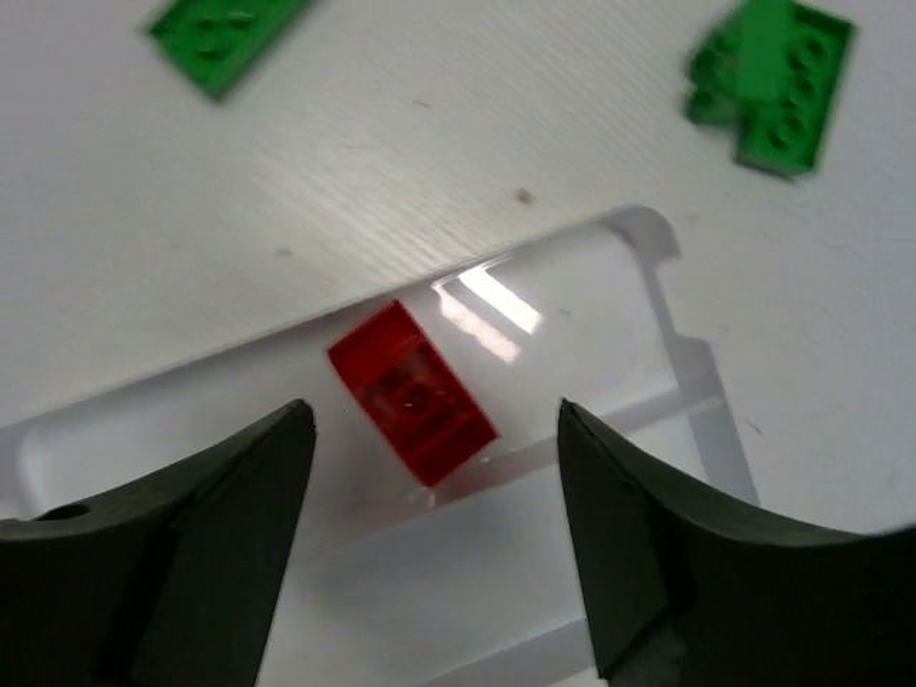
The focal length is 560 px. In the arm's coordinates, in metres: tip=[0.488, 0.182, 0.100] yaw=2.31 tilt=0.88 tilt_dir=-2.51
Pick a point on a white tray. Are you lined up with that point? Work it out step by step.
White tray: at (460, 586)
Going straight down, the gripper lands at: (424, 399)
Offset right in the picture ≈ 0.019 m
Offset up in the picture ≈ -0.083 m
Picture right, in the arm's axes = (cos(yaw), sin(yaw)) = (cos(2.31), sin(2.31)) = (-0.674, 0.739)
Picture up, in the arm's axes = (-sin(yaw), cos(yaw)) = (-0.739, -0.674)
Move = offset right × picture right + offset up × picture up = 0.019 × (-0.674, 0.739) + (-0.083) × (-0.739, -0.674) = (0.049, 0.070) m
New position = tip + move = (0.488, 0.182) + (0.049, 0.070) = (0.537, 0.252) m
Length of the move = √(0.049² + 0.070²) = 0.085 m
Lined up (within 0.02 m)? 0.085 ≥ 0.02, so no
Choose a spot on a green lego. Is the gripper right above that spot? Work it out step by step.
Green lego: at (215, 39)
Going straight down, the gripper lands at: (424, 399)
Offset right in the picture ≈ -0.077 m
Offset up in the picture ≈ 0.130 m
Picture right, in the arm's axes = (cos(yaw), sin(yaw)) = (cos(2.31), sin(2.31)) = (-0.674, 0.739)
Picture up, in the arm's axes = (-sin(yaw), cos(yaw)) = (-0.739, -0.674)
Move = offset right × picture right + offset up × picture up = -0.077 × (-0.674, 0.739) + 0.130 × (-0.739, -0.674) = (-0.044, -0.145) m
New position = tip + move = (0.488, 0.182) + (-0.044, -0.145) = (0.444, 0.037) m
Length of the move = √((-0.044)² + (-0.145)²) = 0.152 m
Lined up (within 0.02 m)? 0.152 ≥ 0.02, so no
